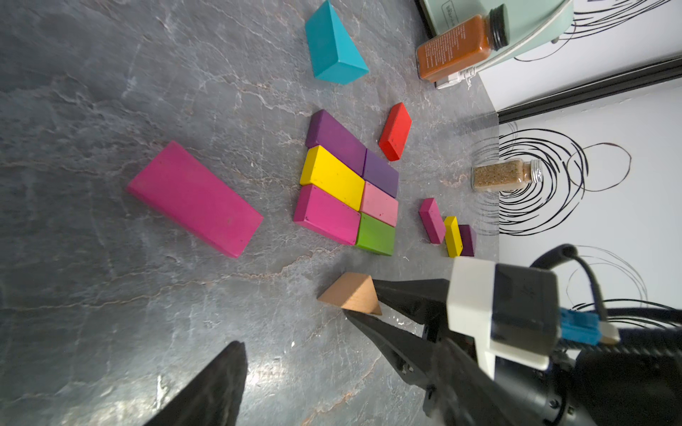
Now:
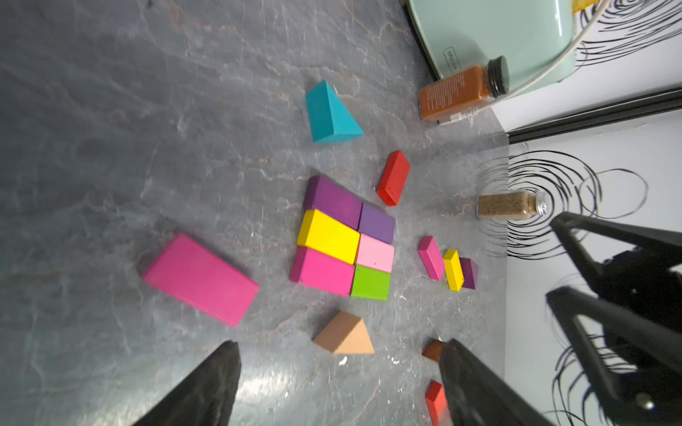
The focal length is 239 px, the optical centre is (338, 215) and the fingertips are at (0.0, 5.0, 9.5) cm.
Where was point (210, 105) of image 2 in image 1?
[202, 9]
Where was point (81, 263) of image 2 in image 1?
[50, 161]
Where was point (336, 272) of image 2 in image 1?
[342, 216]
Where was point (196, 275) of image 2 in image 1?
[190, 192]
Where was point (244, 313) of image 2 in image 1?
[246, 245]
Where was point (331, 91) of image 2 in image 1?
[334, 14]
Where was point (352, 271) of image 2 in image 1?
[357, 218]
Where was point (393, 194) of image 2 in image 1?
[396, 146]
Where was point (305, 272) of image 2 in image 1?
[310, 210]
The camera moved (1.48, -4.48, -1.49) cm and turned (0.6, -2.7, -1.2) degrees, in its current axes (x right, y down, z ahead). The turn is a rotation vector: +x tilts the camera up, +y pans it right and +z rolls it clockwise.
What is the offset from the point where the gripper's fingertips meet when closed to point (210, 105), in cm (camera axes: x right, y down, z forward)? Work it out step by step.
In image 1: (202, 9)
Lens distortion: small
With the camera's turn undone = (202, 9) rotated by (-0.6, 2.7, 1.2) degrees = (222, 16)
Parallax in y = 16 − 105 = -89 px
Pixels from centre = 16 − 215 = -199 px
Depth = (focal length × move down − pixels from centre × move ahead) ÷ parallax = (239 × (-4.48) − (-199) × (-1.49)) ÷ (-89) = (-1070.72 − 296.51) ÷ (-89) = -1367.23 ÷ (-89) = 15.4 cm
Right of the camera ≈ -8.2 cm
Down from the camera ≈ -6.7 cm
Offset = (right, down, depth) − fingertips = (-8.2, -6.7, 15.4) − (0.0, 5.0, 9.5) = (-8.2, -11.7, 5.9) cm
Between the fingers? no
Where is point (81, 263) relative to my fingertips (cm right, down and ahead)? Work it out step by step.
In image 1: (50, 161)
Lens distortion: small
With the camera's turn undone = (50, 161) rotated by (-0.6, 2.7, 1.2) degrees = (78, 161)
Parallax in y = 161 − 263 = -102 px
Pixels from centre = 161 − 215 = -54 px
Depth = (focal length × move down − pixels from centre × move ahead) ÷ parallax = (239 × (-4.48) − (-54) × (-1.49)) ÷ (-102) = (-1070.72 − 80.46) ÷ (-102) = -1151.18 ÷ (-102) = 11.3 cm
Right of the camera ≈ -12.2 cm
Down from the camera ≈ 2.1 cm
Offset = (right, down, depth) − fingertips = (-12.2, 2.1, 11.3) − (0.0, 5.0, 9.5) = (-12.2, -2.9, 1.8) cm
Between the fingers? no
